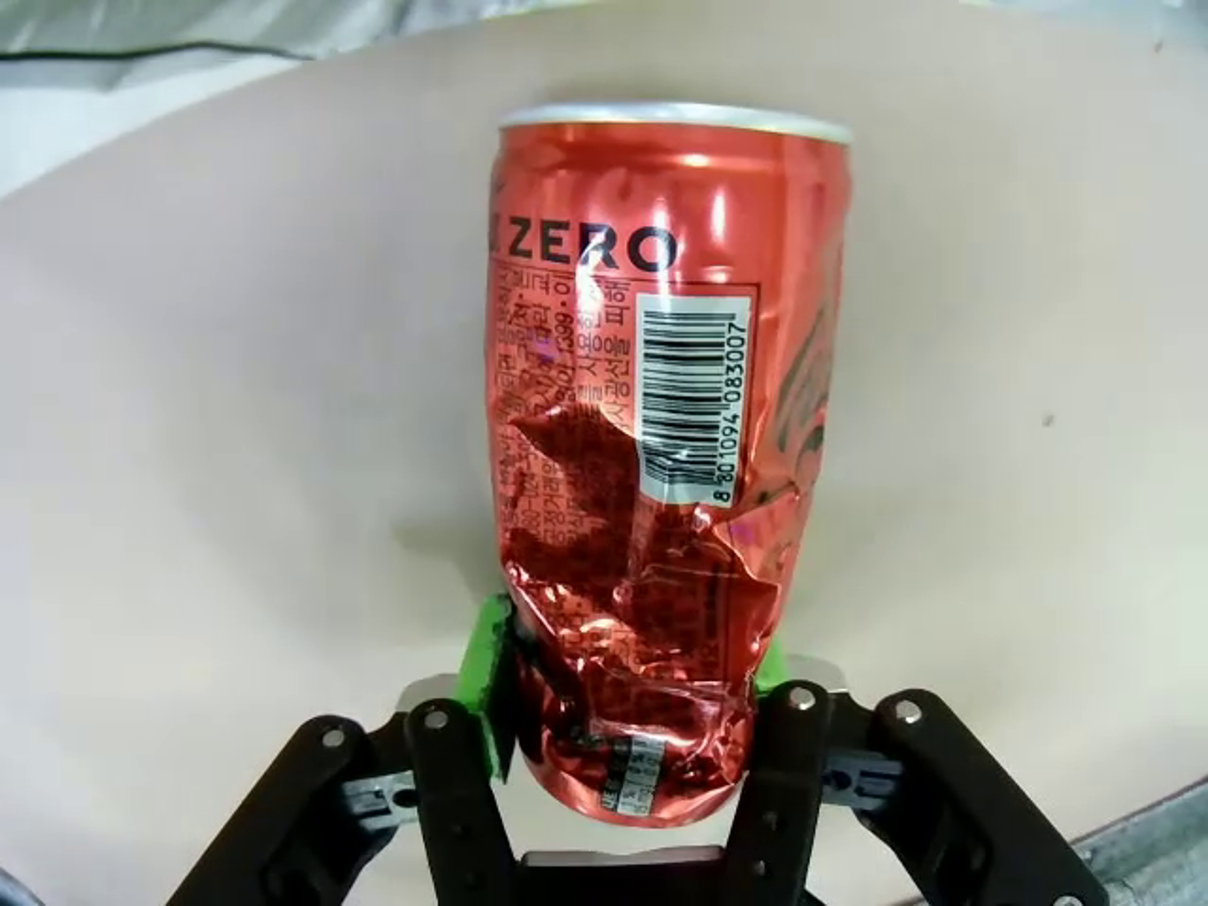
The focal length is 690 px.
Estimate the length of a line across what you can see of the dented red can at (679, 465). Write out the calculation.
Real size ≈ 4.9 cm
Edge pixels: (494, 452), (816, 475)
Size in the image = √((816 − 494)² + (475 − 452)²) = 323 px
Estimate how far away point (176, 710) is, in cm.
17.0
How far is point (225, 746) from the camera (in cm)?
17.6
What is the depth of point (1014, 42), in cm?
10.4
